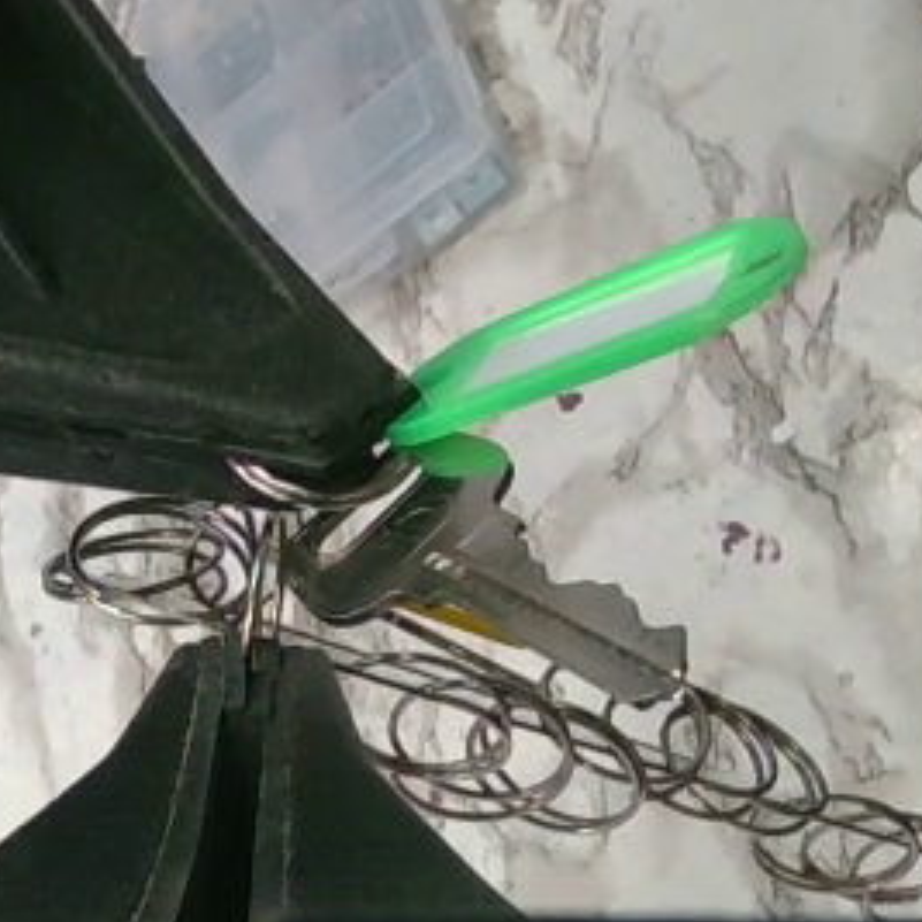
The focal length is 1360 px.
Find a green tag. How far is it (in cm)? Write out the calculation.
Pixel: (688, 295)
Edge pixels: (412, 408), (807, 244)
Size in pixels = √((807 - 412)² + (408 - 244)²) = 428 px
Physical size ≈ 4.2 cm
Distance = focal length × physical size / size in pixels = 1360 × 4.2 / 428 = 13.3 cm
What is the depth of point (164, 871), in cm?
8.7
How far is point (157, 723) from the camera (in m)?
0.121
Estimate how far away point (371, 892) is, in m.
0.083
